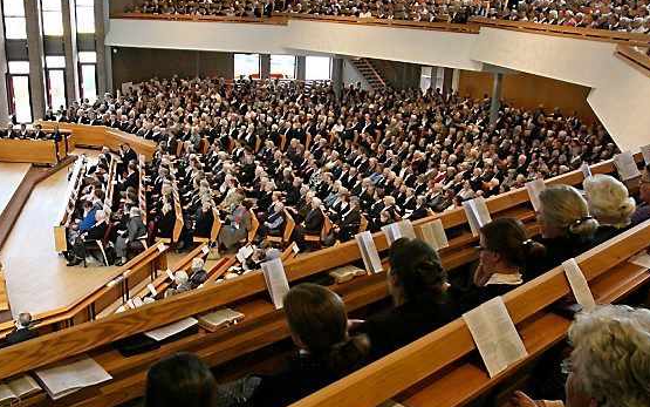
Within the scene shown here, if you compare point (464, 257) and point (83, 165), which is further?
point (83, 165)

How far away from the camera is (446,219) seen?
354 centimetres

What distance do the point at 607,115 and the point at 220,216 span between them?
551cm

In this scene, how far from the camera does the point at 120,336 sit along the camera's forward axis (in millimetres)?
2222

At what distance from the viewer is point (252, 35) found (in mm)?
19051

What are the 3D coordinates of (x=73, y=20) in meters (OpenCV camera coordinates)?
(-7.85, -5.68, 18.91)

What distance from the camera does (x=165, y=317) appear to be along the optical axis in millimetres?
2352

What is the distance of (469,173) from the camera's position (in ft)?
30.4

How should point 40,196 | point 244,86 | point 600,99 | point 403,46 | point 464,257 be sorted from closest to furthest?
point 464,257
point 600,99
point 40,196
point 403,46
point 244,86

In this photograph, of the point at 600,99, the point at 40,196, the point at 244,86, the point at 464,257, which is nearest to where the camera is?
the point at 464,257

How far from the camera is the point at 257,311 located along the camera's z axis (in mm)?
2525

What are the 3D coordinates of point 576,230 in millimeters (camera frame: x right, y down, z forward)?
(1160, 125, 3007)

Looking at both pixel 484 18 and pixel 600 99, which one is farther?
pixel 484 18

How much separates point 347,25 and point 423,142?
5621 mm

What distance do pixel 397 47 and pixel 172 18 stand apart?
8.38m

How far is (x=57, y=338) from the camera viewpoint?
2076 mm

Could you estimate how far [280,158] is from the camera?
12.1 m

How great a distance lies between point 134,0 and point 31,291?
15.8 meters

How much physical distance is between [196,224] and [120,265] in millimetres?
1250

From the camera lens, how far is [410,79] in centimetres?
1994

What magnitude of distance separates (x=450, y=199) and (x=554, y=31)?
13.5 ft

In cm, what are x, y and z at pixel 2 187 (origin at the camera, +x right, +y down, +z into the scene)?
(-660, -34, 1235)

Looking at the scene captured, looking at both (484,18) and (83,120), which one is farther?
(83,120)
